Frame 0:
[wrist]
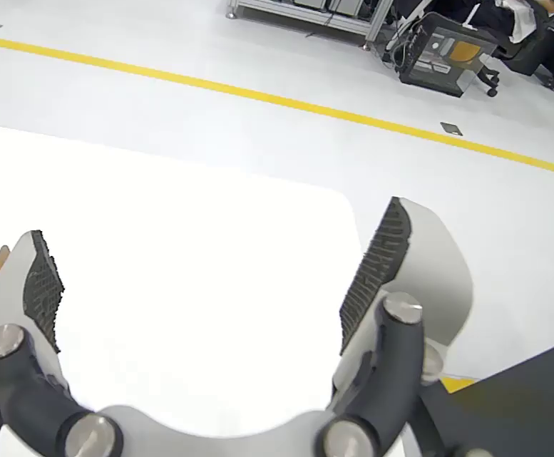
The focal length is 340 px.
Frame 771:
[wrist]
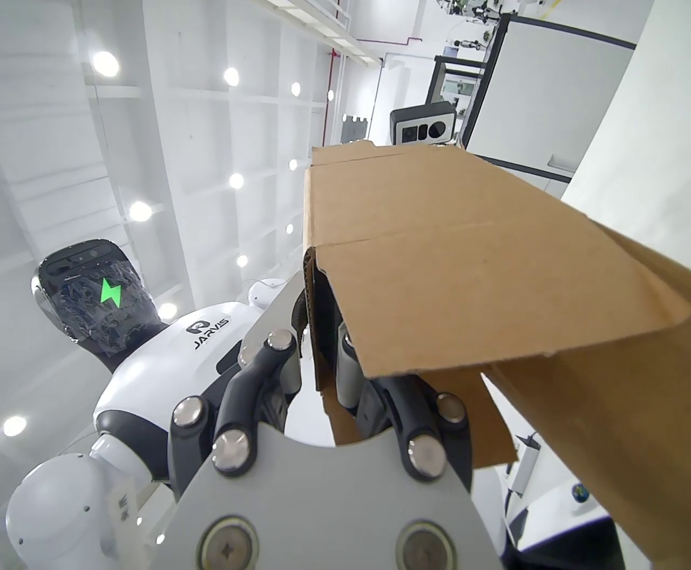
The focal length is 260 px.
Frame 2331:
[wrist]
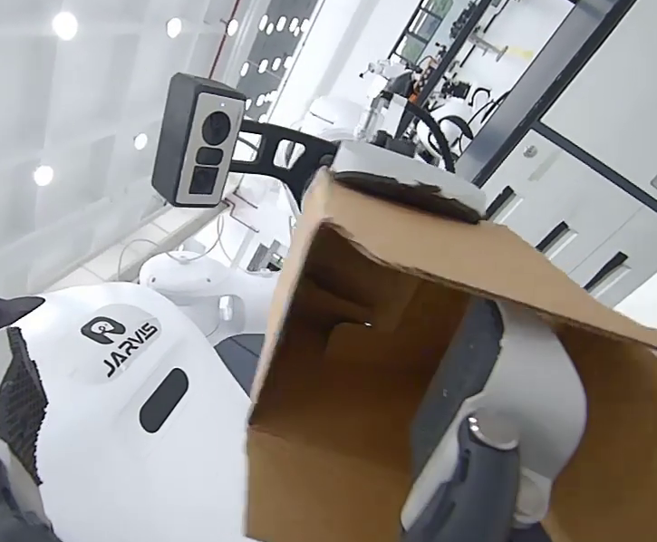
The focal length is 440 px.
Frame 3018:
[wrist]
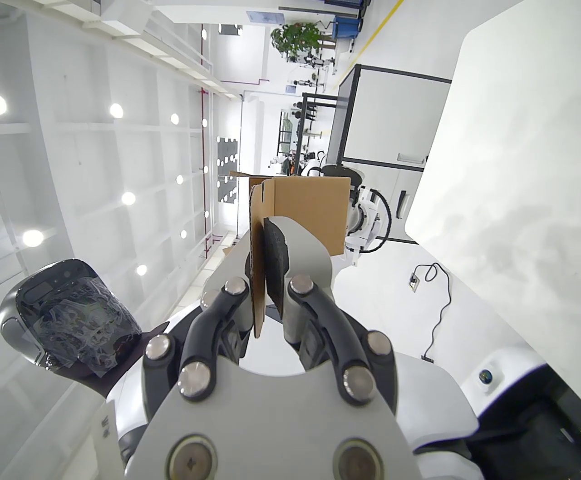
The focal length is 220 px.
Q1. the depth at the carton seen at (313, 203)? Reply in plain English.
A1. I'd say 0.6 ft.

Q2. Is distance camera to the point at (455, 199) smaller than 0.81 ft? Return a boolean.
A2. false

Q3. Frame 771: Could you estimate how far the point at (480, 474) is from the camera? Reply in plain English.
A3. It's 1.3 ft away.

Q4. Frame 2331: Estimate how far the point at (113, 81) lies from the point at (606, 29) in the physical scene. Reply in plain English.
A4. I get 17.7 ft.

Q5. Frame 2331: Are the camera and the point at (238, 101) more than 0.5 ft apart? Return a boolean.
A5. true

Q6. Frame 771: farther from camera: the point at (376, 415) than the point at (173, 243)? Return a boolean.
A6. false

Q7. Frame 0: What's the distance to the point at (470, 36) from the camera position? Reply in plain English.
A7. Somewhere near 8.0 ft.

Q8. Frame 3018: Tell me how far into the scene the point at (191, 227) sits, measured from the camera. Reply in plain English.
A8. Looks like 21.9 ft.

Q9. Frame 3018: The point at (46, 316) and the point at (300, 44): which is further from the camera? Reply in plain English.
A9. The point at (300, 44) is the farther one.

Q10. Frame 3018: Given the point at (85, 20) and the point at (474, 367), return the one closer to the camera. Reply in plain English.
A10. Looks like the point at (474, 367).

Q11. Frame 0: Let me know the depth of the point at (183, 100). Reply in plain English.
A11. Roughly 5.6 ft.

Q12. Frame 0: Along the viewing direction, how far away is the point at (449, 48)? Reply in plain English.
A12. Approximately 8.3 ft.

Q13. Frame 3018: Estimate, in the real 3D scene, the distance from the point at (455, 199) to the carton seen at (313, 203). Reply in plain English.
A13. Estimated: 1.8 ft.

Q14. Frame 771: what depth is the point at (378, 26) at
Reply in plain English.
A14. It's 18.3 ft away.

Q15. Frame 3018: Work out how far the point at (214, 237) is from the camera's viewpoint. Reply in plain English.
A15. Its depth is about 25.4 ft.

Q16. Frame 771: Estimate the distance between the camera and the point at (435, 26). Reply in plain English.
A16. Somewhere near 16.7 ft.

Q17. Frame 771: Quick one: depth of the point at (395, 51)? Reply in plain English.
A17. The camera is 18.6 ft from the point at (395, 51).

